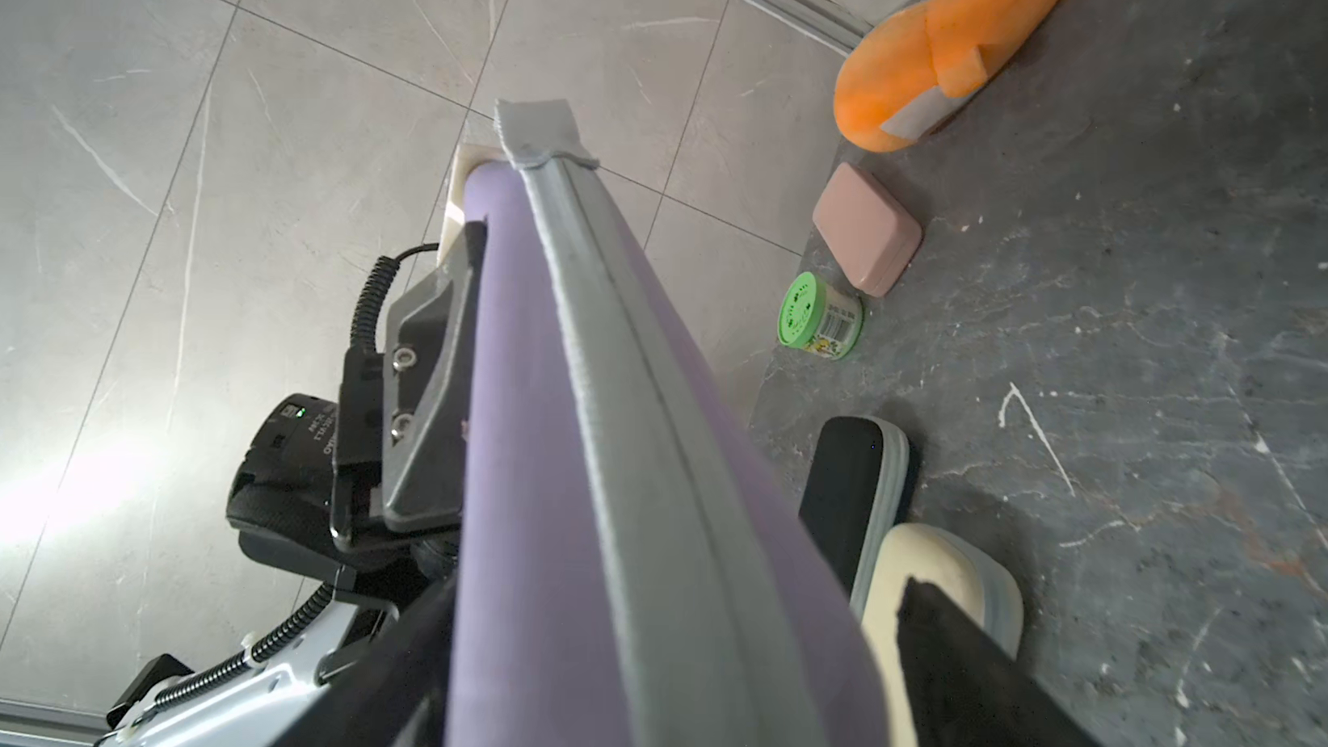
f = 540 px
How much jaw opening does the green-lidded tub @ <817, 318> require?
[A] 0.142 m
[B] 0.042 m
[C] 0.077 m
[C]
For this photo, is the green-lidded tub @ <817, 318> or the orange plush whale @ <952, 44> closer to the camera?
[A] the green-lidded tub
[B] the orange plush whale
[B]
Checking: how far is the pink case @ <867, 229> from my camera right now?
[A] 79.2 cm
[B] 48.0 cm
[B]
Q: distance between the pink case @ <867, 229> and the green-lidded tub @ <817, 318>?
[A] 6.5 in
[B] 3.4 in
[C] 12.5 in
[B]
